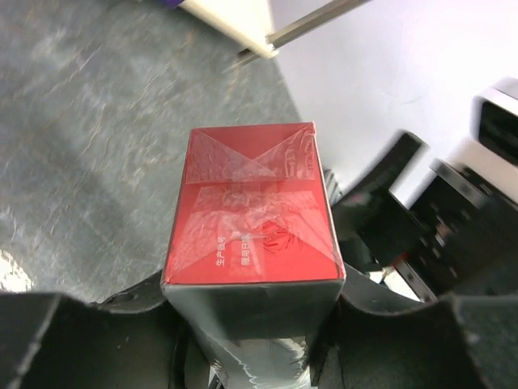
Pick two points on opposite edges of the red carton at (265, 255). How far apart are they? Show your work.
True size ≈ 3.9 cm
Edges: (167, 257), (339, 255)
Size in the image = √((339 - 167)² + (257 - 255)²) = 172 px
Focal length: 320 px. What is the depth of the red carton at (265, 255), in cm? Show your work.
Depth = focal length · true size / size in the image = 320 · 3.9 / 172 = 7.3 cm
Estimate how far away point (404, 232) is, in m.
0.249
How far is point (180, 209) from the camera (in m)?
0.083
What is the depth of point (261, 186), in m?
0.085
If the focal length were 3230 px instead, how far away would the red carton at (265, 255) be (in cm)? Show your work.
Depth = focal length · true size / size in the image = 3230 · 3.9 / 172 = 73.2 cm
